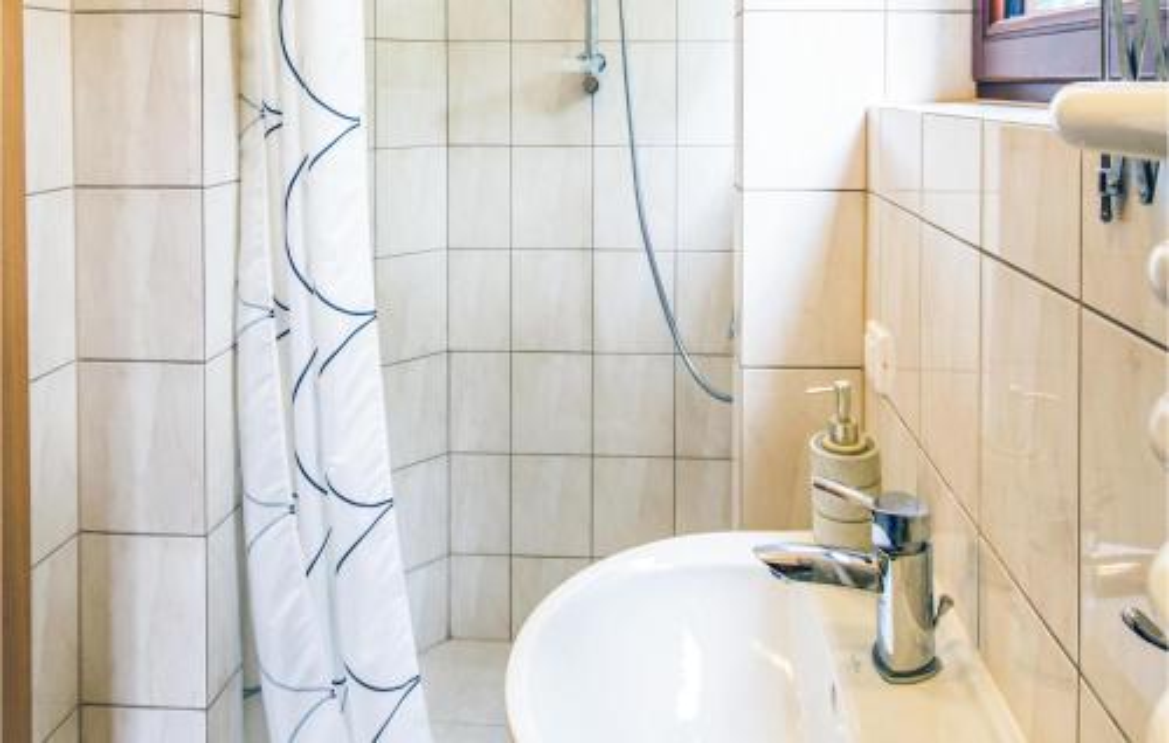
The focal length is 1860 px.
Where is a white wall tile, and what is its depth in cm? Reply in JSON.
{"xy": [143, 620], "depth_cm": 202.9}
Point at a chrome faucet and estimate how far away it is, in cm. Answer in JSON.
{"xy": [880, 575], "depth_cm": 146.6}
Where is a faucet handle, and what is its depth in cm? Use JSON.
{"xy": [887, 515], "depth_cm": 144.9}
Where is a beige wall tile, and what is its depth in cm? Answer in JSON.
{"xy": [1032, 442], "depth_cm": 129.7}
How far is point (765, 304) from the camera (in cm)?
199.6
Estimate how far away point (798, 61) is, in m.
1.95
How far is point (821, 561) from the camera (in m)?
1.50
